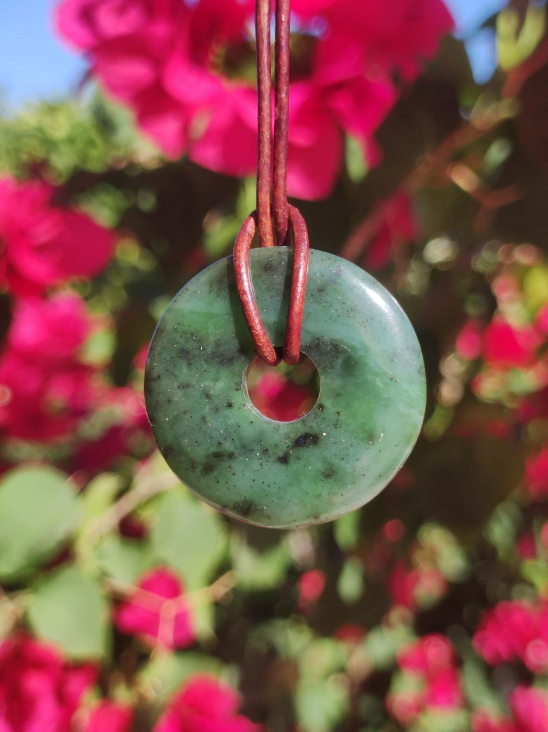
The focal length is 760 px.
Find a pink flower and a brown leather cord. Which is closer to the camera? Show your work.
Pink flower: at (430, 677), depth ~ 27.6 cm
Brown leather cord: at (294, 296), depth ~ 10.8 cm
Compare the depths: 10.8 < 27.6
Closer: brown leather cord
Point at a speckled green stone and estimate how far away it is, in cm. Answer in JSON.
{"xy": [310, 442], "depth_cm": 11.2}
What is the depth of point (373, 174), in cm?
16.7
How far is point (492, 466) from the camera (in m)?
0.170
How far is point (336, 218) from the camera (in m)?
0.169
